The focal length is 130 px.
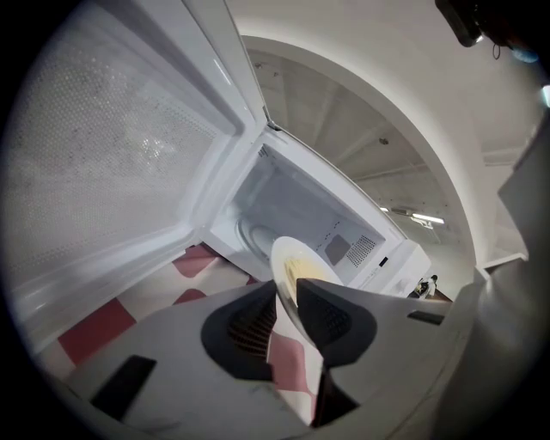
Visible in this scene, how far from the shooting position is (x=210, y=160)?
0.412 ft

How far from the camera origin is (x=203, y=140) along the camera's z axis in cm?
9.9

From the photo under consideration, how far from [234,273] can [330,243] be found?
0.948 feet

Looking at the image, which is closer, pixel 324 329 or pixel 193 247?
pixel 324 329

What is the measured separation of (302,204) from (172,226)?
0.380 metres

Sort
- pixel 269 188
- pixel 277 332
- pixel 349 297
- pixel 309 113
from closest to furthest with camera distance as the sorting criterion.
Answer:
1. pixel 349 297
2. pixel 277 332
3. pixel 269 188
4. pixel 309 113

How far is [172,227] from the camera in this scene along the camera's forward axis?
132mm

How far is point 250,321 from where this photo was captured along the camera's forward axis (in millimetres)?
68

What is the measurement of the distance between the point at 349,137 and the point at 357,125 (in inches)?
19.16

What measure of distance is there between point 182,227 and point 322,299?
18.2 cm

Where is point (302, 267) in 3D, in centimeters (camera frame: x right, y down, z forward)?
(2.7, 6.5, 15.6)

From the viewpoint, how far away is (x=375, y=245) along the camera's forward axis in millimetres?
218

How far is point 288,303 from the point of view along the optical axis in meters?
0.102

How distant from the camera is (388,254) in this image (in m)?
0.202

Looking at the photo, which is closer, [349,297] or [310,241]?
[349,297]

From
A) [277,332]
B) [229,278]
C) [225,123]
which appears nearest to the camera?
[225,123]

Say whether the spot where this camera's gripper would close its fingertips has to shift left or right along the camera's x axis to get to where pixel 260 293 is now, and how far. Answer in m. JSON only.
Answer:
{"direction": "left", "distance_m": 0.023}

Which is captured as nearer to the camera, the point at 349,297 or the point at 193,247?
the point at 349,297

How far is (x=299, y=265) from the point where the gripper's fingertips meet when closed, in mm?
49

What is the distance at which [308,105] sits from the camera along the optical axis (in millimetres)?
2522

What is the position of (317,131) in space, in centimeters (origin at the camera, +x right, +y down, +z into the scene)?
(106.8, -252.2, 338.7)

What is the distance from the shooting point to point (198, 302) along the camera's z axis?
0.061 metres

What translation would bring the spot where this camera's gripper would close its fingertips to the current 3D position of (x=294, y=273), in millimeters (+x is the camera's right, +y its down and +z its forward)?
(7, 14, 34)

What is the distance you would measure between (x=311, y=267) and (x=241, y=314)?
120 mm

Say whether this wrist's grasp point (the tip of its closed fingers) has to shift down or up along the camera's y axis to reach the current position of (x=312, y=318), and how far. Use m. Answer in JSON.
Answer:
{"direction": "down", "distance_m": 0.025}

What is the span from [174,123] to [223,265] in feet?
0.729

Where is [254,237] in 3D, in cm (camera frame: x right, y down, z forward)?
(-6.0, 4.8, 28.2)
